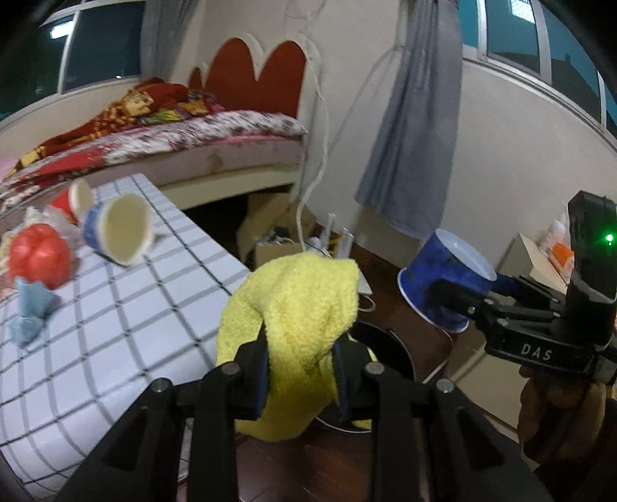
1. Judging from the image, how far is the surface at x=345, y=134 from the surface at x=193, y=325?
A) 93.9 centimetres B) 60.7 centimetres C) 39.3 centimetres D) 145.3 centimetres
A) 93.9 centimetres
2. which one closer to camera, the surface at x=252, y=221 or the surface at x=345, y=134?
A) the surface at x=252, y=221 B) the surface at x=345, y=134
B) the surface at x=345, y=134
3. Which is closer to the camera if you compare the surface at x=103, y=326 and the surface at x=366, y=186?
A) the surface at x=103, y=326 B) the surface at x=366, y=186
A) the surface at x=103, y=326
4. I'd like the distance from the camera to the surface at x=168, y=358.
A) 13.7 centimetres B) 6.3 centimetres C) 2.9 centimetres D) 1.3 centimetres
A) 13.7 centimetres
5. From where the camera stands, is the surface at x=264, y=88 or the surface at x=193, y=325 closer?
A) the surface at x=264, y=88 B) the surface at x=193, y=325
B) the surface at x=193, y=325
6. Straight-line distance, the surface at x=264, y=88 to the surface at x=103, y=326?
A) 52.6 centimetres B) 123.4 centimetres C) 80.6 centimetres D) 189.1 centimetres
B) 123.4 centimetres
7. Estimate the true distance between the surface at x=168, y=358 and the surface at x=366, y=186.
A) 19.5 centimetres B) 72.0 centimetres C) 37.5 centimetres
B) 72.0 centimetres
